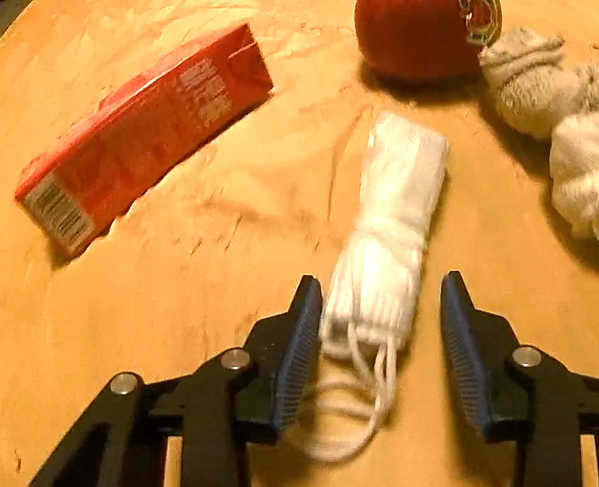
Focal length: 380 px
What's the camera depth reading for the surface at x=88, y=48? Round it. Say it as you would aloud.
thirty-one centimetres
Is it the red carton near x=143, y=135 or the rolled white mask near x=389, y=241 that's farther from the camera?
the red carton
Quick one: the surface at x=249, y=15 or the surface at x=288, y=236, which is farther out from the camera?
the surface at x=249, y=15
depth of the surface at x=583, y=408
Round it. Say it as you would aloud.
six centimetres
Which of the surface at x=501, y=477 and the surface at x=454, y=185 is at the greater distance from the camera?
the surface at x=454, y=185
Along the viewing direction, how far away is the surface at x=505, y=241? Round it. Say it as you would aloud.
thirteen centimetres
